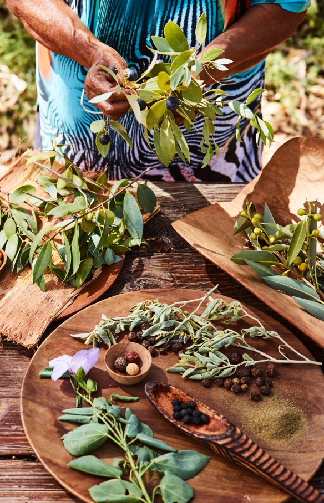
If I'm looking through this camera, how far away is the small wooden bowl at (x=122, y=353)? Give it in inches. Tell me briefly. The range from the camera to the small wooden bowl at (x=122, y=353) is 37.2 inches.
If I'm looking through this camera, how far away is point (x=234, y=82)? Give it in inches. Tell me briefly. The range from the camera to point (x=234, y=82) is 52.1 inches.
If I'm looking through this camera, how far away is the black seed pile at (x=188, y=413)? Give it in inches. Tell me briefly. The range from the camera to the black seed pile at (x=188, y=413) is 34.2 inches.
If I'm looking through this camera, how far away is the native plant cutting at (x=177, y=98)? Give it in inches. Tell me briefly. The range from the camera to the native plant cutting at (x=177, y=98) is 35.7 inches.
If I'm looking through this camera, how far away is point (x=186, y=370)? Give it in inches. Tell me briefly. The range from the camera to point (x=186, y=370) is 36.8 inches.
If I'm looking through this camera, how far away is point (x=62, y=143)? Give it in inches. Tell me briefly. The range from the camera to point (x=62, y=143) is 53.4 inches.
